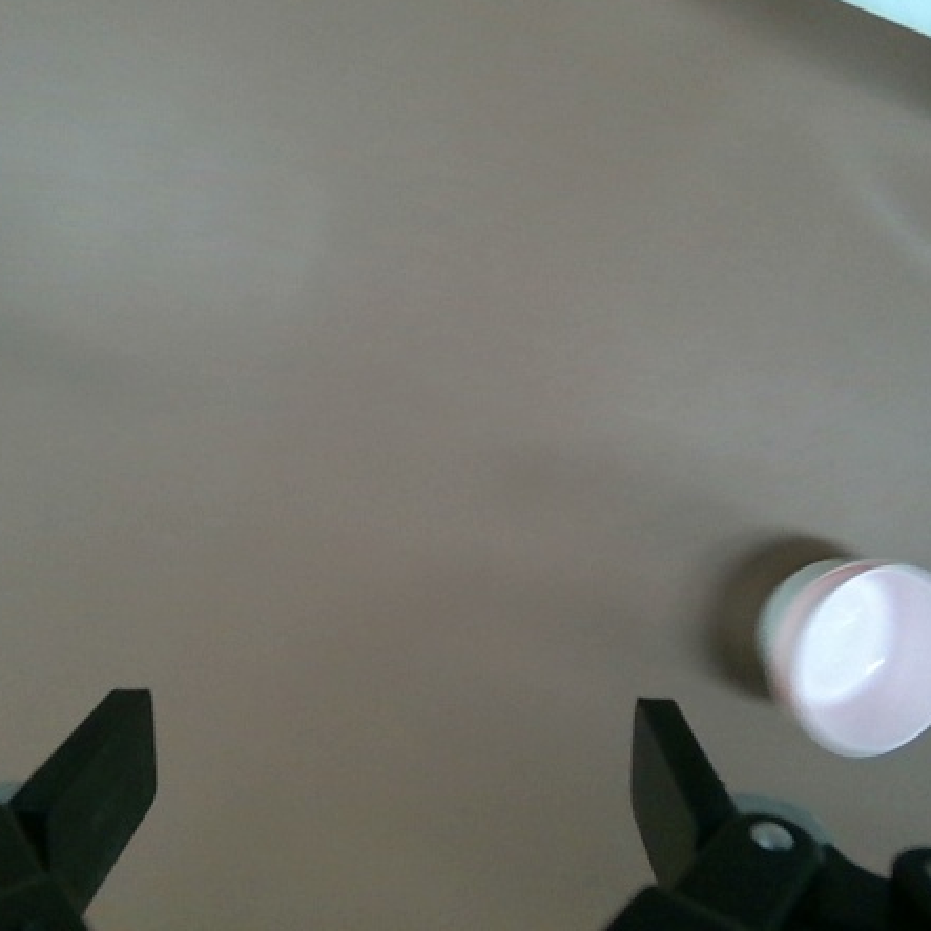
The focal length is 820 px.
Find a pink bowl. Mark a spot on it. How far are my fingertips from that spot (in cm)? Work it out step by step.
Where the fingertips would meet: pixel (394, 743), depth ≈ 16.4 cm
Pink bowl: pixel (866, 656), depth ≈ 53.1 cm
Forward = object depth - fingertip depth = 53.1 - 16.4 = 36.7 cm
Right of the fingertips ≈ 28.7 cm
Down from the fingertips ≈ 8.3 cm
Straight-line distance = sqrt(forward^2 + right^2 + down^2) = sqrt(36.7^2 + 28.7^2 + 8.3^2) = 47.3 cm
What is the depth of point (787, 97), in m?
0.508
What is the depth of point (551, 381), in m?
0.525
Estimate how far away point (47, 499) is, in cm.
52.4
